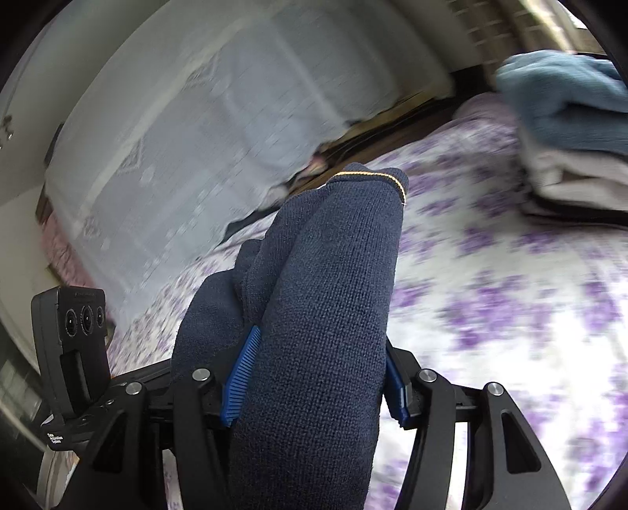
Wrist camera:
distance the spot at (x=176, y=82) and the spot at (x=163, y=139)
Report lengths in centimetres. A rough figure will do.
23
Which sits closer to the camera, the spot at (x=307, y=436) or the spot at (x=163, y=139), in this frame?
spot at (x=307, y=436)
Quick check: how far is the spot at (x=376, y=209) from the spot at (x=474, y=137)? Report lengths in centimetres. A rough figure will do.
37
